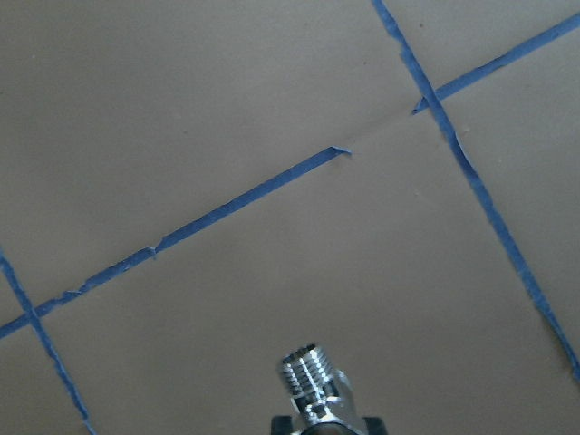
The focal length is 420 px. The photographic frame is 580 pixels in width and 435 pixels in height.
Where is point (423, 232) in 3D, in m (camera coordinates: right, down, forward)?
(0.111, 0.014, 0.350)

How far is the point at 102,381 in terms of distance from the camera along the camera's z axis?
0.37m

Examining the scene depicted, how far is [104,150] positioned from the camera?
0.37 m

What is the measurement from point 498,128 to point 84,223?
36.2 cm

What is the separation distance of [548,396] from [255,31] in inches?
15.43

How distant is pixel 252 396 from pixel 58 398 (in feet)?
0.58

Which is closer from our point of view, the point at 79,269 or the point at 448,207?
the point at 448,207

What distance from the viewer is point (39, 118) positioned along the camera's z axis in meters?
0.37

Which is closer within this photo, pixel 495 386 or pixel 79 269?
pixel 495 386

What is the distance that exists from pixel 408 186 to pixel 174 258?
209 mm

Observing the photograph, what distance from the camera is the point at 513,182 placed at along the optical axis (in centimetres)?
34.4

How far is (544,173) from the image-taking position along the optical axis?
34.2cm

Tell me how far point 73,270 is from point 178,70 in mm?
199

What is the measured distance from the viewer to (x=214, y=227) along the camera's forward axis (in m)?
0.36

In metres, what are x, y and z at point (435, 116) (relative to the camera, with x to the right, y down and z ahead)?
(0.119, -0.083, 0.347)

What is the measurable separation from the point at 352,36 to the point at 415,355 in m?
0.27

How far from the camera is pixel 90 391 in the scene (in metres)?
0.37

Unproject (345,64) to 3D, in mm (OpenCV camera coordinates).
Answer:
(46, -127, 351)

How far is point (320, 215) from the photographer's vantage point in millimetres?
355

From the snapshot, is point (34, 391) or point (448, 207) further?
point (34, 391)

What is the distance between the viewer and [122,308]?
0.37 metres
